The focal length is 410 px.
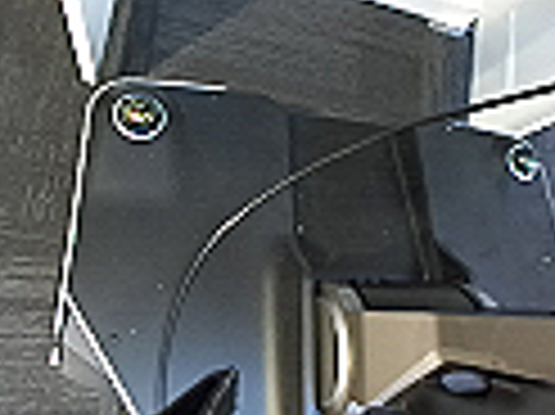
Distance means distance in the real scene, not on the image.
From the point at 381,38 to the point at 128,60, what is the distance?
551 mm

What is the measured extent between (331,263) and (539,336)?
288 mm

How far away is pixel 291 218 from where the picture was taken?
0.461 meters

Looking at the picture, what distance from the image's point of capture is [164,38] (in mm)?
763

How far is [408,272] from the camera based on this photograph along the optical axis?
506 mm

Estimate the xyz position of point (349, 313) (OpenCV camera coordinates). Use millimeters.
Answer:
(63, 92, 347)

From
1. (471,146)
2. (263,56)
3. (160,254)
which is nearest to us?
(160,254)

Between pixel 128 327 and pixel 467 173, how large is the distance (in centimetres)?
47.9

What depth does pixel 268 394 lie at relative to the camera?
0.383 m

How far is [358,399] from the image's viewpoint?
0.322m

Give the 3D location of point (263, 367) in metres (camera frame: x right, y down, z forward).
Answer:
(-0.013, 0.157, 0.392)

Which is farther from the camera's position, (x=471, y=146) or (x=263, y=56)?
(x=263, y=56)

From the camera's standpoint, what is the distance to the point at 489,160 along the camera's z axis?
592mm

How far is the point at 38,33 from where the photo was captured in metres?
0.685

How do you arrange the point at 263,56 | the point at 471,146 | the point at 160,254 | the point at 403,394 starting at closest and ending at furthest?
the point at 403,394 → the point at 160,254 → the point at 471,146 → the point at 263,56

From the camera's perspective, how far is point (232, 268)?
41.9 centimetres

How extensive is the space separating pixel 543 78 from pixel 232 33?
2.015ft

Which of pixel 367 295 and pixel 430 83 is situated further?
pixel 430 83

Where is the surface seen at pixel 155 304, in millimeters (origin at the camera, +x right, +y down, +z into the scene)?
(-115, 92, 385)

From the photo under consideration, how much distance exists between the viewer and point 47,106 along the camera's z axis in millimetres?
674

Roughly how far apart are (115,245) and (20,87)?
17.25 inches

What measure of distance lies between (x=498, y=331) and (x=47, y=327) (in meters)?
0.628
